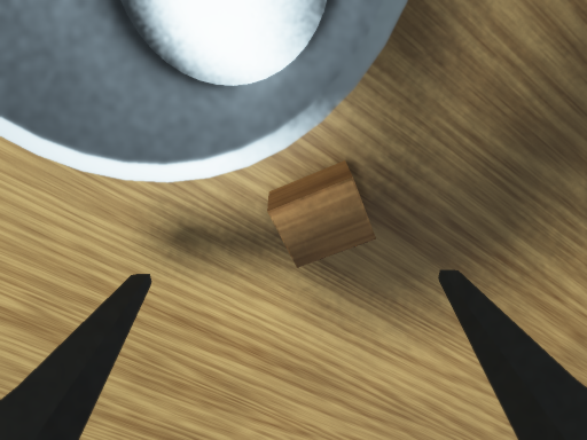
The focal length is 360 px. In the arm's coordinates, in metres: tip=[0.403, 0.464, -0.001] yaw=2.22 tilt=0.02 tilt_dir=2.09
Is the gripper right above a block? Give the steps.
Block: pixel (320, 214)
Going straight down, the gripper lands at: (293, 240)
Error right in the picture ≈ 0.011 m
Error up in the picture ≈ 0.012 m
Picture right, in the arm's axes = (cos(yaw), sin(yaw)) = (cos(2.22), sin(2.22)) = (-0.605, 0.797)
Picture up, in the arm's axes = (-sin(yaw), cos(yaw)) = (-0.797, -0.605)
Move = error right × picture right + error up × picture up = 0.011 × (-0.605, 0.797) + 0.012 × (-0.797, -0.605) = (-0.016, 0.002) m
Target = tip + move = (0.403, 0.464) + (-0.016, 0.002) = (0.387, 0.466) m
Distance to move = √((-0.016)² + 0.002²) = 0.016 m
Lined up (within 0.02 m)? 0.016 < 0.02, so yes
